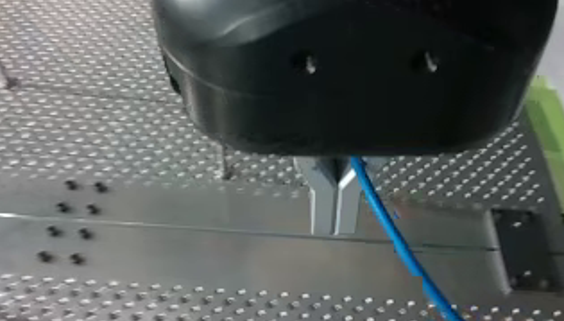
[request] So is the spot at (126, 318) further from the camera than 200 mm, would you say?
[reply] Yes.
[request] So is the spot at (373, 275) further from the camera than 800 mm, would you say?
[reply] No.
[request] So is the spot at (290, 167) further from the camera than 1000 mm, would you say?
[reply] No.
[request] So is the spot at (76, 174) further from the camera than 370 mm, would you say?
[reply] Yes.
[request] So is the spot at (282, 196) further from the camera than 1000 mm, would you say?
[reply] No.
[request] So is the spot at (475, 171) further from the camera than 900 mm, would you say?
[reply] No.
